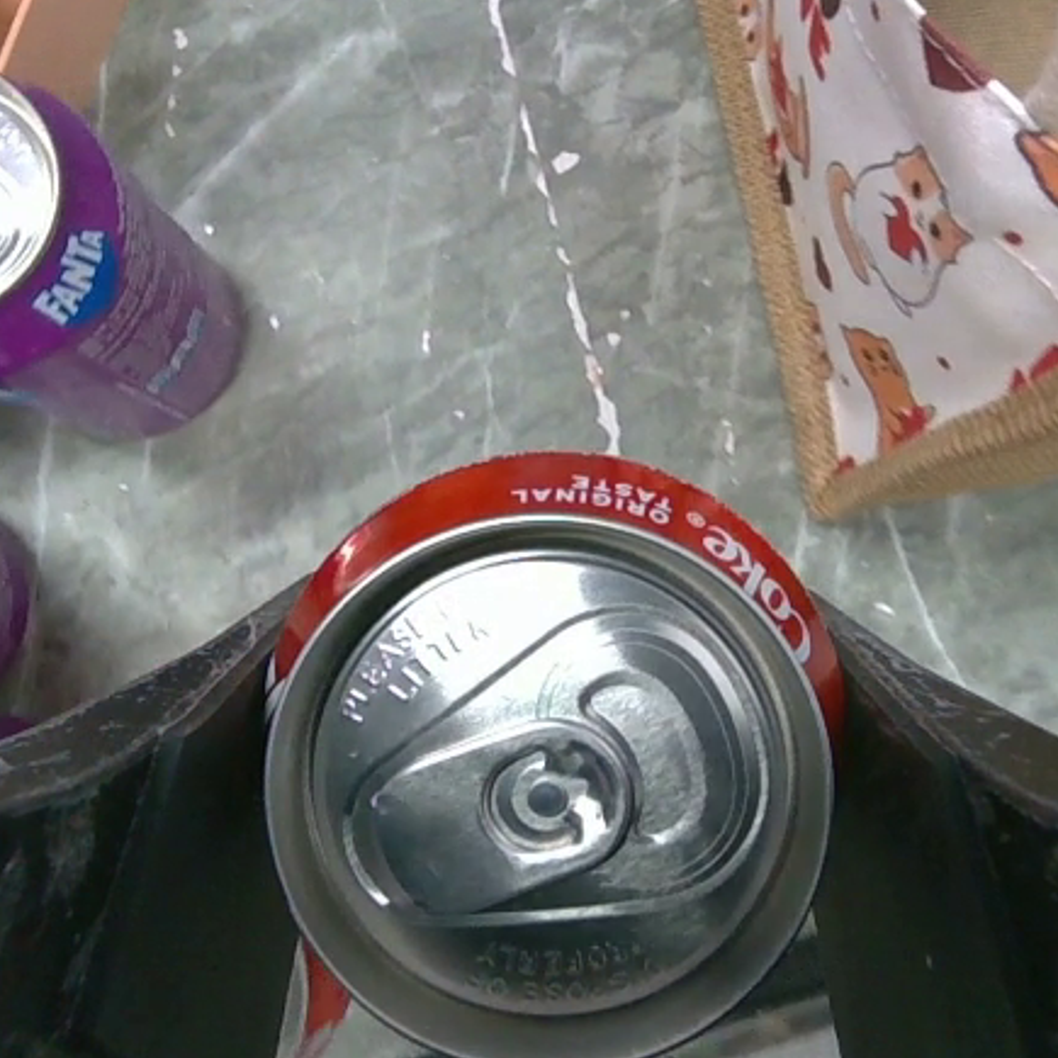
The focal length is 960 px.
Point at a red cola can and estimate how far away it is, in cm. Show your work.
Location: (558, 679)
Endpoints: (269, 747), (833, 773)
Size in the image = √((833 − 269)² + (773 − 747)²) = 565 px
True size ≈ 4.9 cm
Depth = focal length × true size / size in the image = 960 × 4.9 / 565 = 8.3 cm
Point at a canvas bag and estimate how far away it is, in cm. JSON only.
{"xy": [983, 324], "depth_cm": 19.2}
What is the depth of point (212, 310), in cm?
25.7
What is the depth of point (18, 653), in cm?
27.9
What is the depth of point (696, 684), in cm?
9.2
